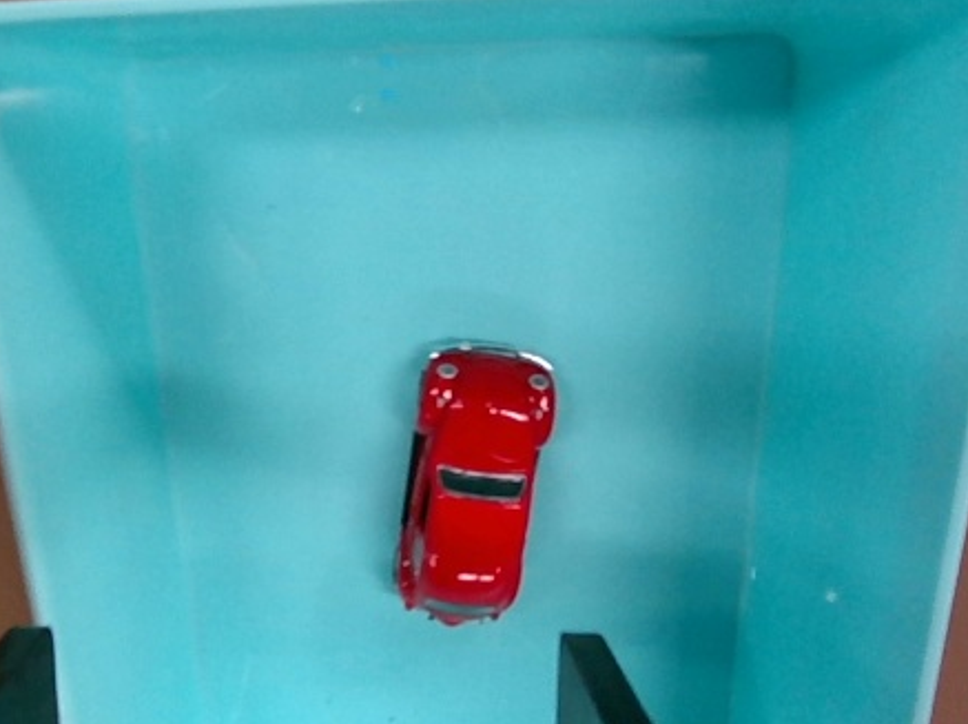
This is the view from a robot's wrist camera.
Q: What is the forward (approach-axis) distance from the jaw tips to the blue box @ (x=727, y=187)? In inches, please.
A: about 5.2 in
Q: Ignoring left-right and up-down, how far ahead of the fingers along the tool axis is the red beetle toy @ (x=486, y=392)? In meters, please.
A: about 0.129 m
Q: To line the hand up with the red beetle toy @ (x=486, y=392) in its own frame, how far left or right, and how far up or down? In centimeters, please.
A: 5.1 cm to the right / 2.7 cm up
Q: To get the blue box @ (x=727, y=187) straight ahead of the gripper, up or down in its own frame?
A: up
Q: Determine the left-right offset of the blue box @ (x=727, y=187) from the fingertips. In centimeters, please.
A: 13.1 cm to the right
